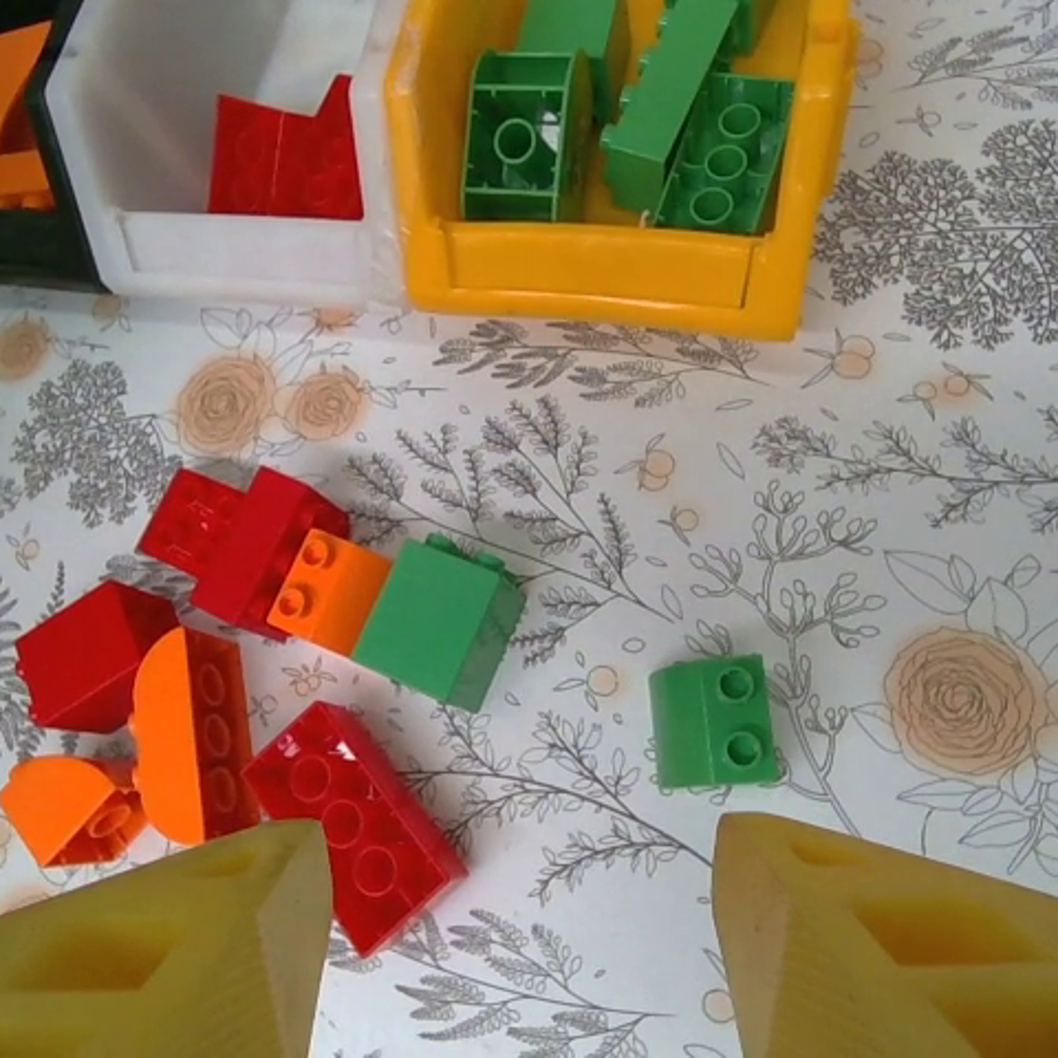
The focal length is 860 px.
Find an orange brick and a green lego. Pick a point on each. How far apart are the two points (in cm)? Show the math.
Orange brick: at (331, 589), depth ≈ 25.2 cm
Green lego: at (444, 618), depth ≈ 23.8 cm
Difference in the image plane ≈ 3.5 cm
Depth difference = 25.2 − 23.8 = 1.4 cm
Total distance = √(difference in the image plane² + depth difference²) = √(3.5² + 1.4²) = 3.8 cm
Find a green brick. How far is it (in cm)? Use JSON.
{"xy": [721, 181], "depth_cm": 26.7}
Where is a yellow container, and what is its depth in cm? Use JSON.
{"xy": [616, 270], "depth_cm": 24.8}
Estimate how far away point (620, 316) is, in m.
0.255
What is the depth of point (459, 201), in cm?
27.0
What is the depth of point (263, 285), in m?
0.288
